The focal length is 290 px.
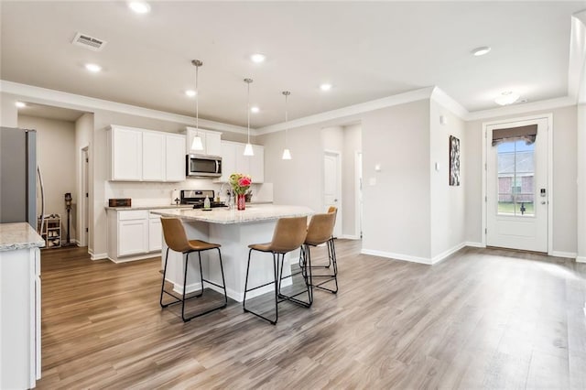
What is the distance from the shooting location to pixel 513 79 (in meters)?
4.05

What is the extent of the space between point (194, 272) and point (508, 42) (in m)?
4.16

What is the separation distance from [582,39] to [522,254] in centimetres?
359

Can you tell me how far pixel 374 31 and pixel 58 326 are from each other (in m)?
3.87

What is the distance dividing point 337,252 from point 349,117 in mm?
2491

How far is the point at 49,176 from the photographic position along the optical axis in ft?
20.5

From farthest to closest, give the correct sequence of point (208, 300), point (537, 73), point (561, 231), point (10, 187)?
1. point (561, 231)
2. point (537, 73)
3. point (208, 300)
4. point (10, 187)

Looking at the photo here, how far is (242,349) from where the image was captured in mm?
2164

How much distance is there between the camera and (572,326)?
8.21 ft

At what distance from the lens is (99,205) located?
5.01 meters

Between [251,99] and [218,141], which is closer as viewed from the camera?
[251,99]

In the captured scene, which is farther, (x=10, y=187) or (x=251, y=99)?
(x=251, y=99)

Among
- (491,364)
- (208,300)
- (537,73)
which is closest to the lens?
(491,364)

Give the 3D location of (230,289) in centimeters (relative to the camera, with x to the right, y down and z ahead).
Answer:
(-67, 102, 316)

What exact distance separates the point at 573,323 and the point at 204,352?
122 inches

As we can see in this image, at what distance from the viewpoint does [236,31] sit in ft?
9.09

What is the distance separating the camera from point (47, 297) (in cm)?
319

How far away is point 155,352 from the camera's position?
2127 mm

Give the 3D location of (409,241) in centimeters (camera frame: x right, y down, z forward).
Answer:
(185, 73, 467)

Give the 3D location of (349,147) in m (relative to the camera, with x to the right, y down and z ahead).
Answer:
(1.35, -1.13, 7.07)

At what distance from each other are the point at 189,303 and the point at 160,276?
3.85 feet

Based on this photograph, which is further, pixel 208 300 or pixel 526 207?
pixel 526 207

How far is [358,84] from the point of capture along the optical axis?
4242 mm
